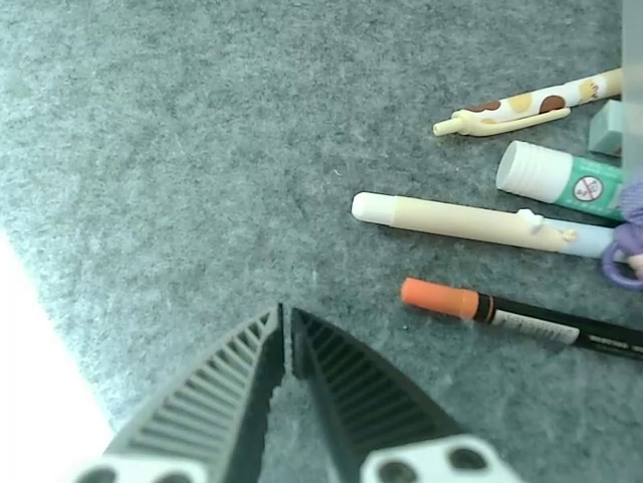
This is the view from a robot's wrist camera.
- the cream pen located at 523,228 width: 1.1 centimeters
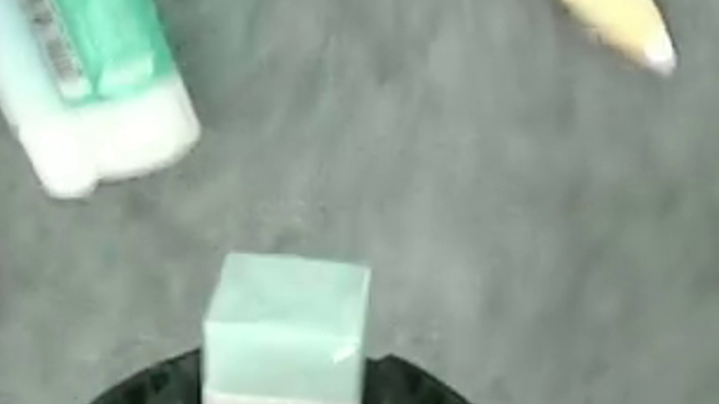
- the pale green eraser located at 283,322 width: 1.7 centimeters
